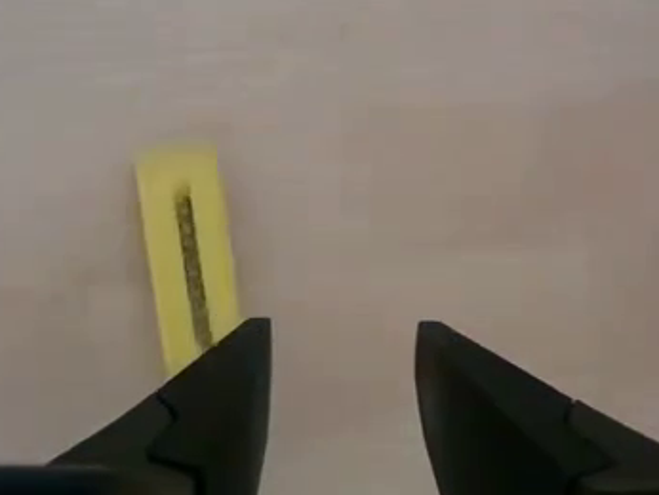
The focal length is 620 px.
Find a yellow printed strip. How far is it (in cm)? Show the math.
Position in the image: (183, 202)
Edge pixels: (150, 264), (231, 253)
Size in pixels = √((231 − 150)² + (264 − 253)²) = 82 px
Actual size ≈ 2.1 cm
Depth = focal length × actual size / size in pixels = 620 × 2.1 / 82 = 15.9 cm
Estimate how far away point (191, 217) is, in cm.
16.0
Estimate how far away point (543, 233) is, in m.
0.20
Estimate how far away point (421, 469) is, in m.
0.19
